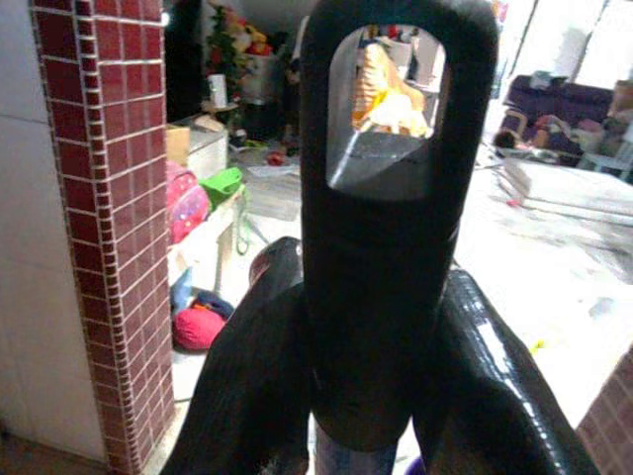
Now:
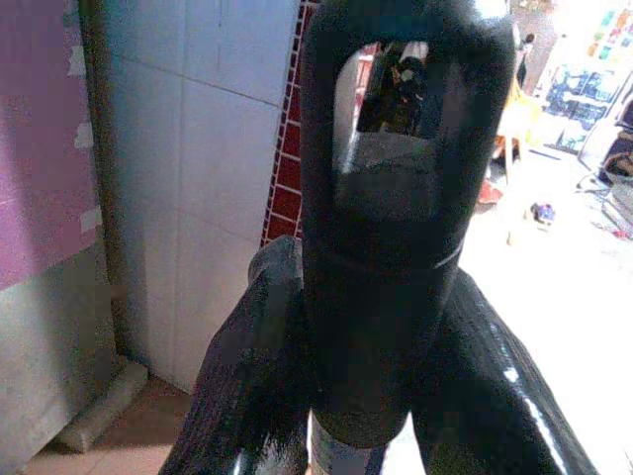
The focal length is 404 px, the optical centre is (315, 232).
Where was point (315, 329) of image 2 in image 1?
on the gripper
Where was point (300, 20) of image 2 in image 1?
[34, 27]
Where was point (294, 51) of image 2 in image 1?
[40, 63]
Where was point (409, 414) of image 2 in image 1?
on the gripper
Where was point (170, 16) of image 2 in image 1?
out of view
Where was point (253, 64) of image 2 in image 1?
[1, 79]
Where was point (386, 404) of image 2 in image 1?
on the gripper
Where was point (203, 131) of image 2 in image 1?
out of view
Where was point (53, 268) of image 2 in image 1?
out of view
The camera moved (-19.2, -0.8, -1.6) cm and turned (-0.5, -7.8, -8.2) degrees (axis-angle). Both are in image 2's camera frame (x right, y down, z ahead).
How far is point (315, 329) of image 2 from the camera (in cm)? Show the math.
In image 1: it moves with the camera, so can't triangulate
Depth by eye ≈ 6.4 cm
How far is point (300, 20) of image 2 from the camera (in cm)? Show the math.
In image 1: (34, 27)
Lens distortion: small
Corrected for the turn = (34, 27) rotated by (0.5, 7.8, 8.2) degrees = (137, 6)
Parallax in x = 137 - 300 = -163 px
Pixels from centre = 137 - 315 = -178 px
Depth = (focal length * move right - pixels from centre * move ahead) / parallax = (404 * (-19.2) - (-178) * (-1.6)) / (-163) = (-7756.8 - 284.8) / (-163) = -8041.6 / (-163) = 49.3 cm
